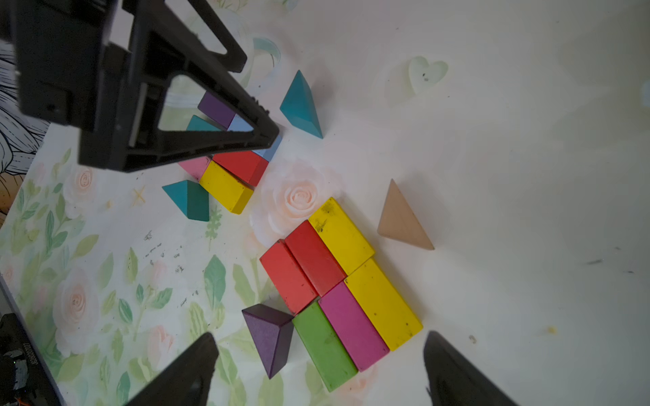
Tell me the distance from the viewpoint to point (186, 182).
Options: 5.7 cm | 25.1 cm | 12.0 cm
25.1 cm
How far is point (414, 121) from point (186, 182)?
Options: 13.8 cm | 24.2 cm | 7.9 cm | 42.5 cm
24.2 cm
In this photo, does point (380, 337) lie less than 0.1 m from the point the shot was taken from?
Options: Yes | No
No
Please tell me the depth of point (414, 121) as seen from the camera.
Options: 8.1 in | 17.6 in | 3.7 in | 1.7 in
8.1 in
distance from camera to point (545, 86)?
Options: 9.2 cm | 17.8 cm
17.8 cm
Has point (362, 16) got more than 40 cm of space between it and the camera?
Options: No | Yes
No
